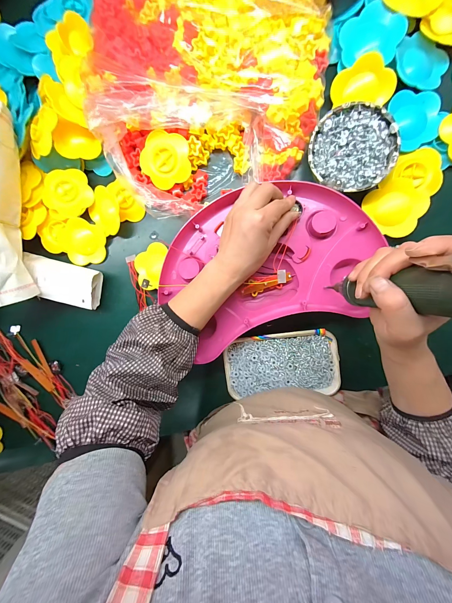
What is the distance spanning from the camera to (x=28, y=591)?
14.8 cm

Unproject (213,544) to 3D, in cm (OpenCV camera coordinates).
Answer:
(-0.8, 16.7, 16.3)

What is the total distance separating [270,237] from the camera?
313 millimetres

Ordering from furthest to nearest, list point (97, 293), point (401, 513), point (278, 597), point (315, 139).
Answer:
point (97, 293), point (315, 139), point (401, 513), point (278, 597)

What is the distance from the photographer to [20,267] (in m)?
0.386

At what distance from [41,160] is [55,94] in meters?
0.106

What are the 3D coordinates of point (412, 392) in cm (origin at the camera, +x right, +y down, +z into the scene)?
(21.1, 10.3, 27.0)

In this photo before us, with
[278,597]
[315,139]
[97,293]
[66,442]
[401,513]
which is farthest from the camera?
[97,293]

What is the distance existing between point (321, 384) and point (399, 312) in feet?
0.730

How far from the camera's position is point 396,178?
346mm

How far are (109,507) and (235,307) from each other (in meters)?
0.265

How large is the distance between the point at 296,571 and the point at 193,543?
0.227 feet

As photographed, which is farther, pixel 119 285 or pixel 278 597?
pixel 119 285

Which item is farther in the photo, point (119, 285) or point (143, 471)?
point (119, 285)

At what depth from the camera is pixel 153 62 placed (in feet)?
1.153

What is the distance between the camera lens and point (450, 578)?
140 mm

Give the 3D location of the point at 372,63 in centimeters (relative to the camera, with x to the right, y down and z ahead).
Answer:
(19.7, -32.1, 32.1)

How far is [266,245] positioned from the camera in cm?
30.8

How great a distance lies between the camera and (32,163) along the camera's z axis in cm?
41.2

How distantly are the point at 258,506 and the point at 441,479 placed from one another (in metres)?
0.165

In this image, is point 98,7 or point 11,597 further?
point 98,7

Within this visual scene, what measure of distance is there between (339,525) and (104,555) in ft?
0.546

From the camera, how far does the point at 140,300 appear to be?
42.4cm
